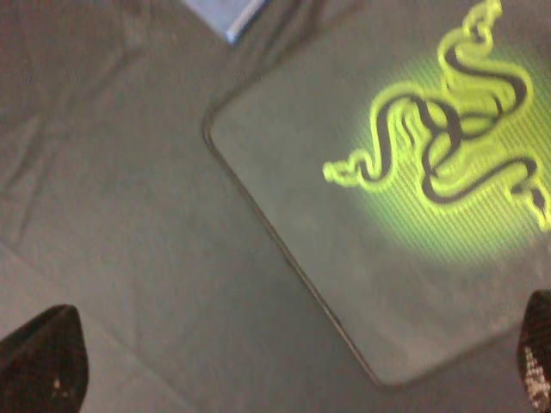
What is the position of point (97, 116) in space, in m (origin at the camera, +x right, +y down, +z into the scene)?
(-0.128, -0.065, 0.369)

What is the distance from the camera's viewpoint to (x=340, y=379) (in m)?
0.39

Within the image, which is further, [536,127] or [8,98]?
[8,98]

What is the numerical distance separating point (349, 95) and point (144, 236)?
177 mm

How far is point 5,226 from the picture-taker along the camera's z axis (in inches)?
15.56

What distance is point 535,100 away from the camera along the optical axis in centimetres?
33.0

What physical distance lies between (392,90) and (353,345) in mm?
180

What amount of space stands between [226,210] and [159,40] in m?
0.12

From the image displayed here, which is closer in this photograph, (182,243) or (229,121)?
(229,121)

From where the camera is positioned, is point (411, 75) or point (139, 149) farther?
point (139, 149)

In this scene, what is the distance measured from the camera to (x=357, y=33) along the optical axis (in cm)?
33.5

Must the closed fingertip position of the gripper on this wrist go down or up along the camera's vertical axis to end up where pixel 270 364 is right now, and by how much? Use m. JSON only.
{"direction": "down", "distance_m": 0.085}

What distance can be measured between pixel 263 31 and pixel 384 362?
9.62 inches

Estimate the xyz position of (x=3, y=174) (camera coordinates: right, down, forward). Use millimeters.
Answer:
(-204, -26, 387)

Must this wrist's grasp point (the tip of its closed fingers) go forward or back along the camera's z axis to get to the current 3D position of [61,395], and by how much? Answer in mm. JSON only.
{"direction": "back", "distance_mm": 40}

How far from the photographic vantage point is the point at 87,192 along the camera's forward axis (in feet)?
1.25

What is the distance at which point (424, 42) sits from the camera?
1.087 ft

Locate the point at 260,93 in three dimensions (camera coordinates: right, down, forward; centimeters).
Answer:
(-1.3, -7.8, 35.0)

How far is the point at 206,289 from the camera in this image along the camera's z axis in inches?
15.12

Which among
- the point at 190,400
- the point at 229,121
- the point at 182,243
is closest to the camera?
the point at 229,121

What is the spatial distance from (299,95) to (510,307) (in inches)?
7.97

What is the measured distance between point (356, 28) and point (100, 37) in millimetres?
172

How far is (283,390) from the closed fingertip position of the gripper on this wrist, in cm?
28.9

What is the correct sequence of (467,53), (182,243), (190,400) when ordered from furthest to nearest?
(190,400), (182,243), (467,53)

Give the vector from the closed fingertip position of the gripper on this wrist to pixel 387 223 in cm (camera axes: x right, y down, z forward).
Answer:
(7.0, -2.1, 23.2)

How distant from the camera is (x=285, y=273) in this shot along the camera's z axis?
14.70 inches

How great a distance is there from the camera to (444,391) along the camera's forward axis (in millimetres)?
377
